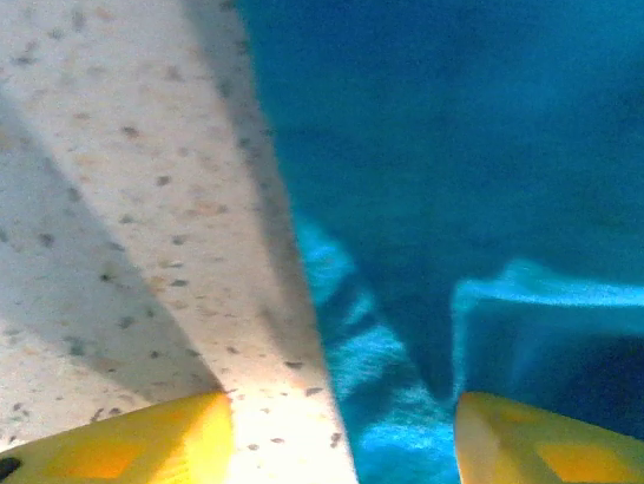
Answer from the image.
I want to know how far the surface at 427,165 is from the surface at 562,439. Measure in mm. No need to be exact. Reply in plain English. The Euclidean distance from the surface at 427,165 to the surface at 562,439 measures 47 millimeters.
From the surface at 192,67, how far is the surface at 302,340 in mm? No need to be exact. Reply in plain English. As the crow flies, the surface at 192,67 to the surface at 302,340 is 50 millimeters.
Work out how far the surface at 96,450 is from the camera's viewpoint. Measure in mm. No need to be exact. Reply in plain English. The depth of the surface at 96,450 is 71 millimeters.
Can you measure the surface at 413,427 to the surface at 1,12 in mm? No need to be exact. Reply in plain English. As the crow flies, the surface at 413,427 to the surface at 1,12 is 98 millimeters.
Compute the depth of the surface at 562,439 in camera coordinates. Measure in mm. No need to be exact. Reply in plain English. From where the picture was taken, the surface at 562,439 is about 69 millimeters away.
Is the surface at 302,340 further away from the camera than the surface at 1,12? Yes.
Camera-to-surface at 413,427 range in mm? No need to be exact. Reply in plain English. Seen from the camera, the surface at 413,427 lies at a depth of 94 millimeters.
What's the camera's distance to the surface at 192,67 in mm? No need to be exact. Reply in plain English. In camera coordinates, the surface at 192,67 has a depth of 66 millimeters.
